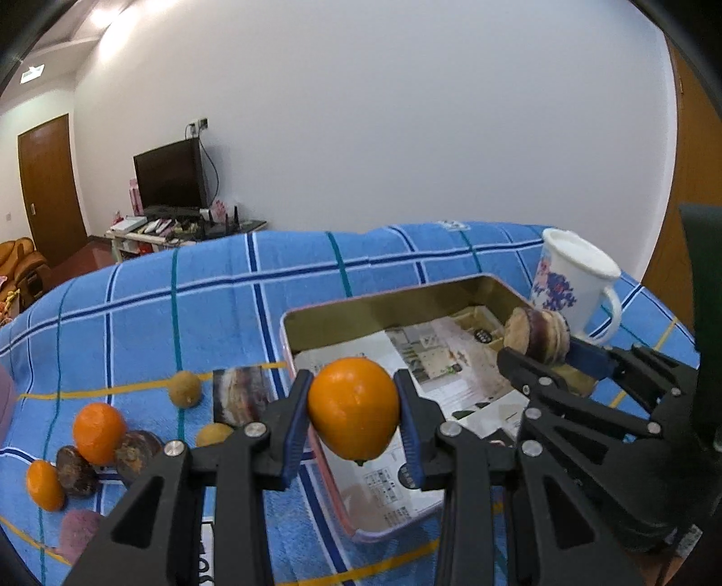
(1) is the blue checked cloth @ (181, 298) further away than 100 mm from cam
(yes/no)
Solution: yes
(2) Find the distance between pixel (229, 224) and the camera.
Solution: 1272 mm
(3) How far is pixel (449, 461) from me, looking through this camera?
Solution: 66 mm
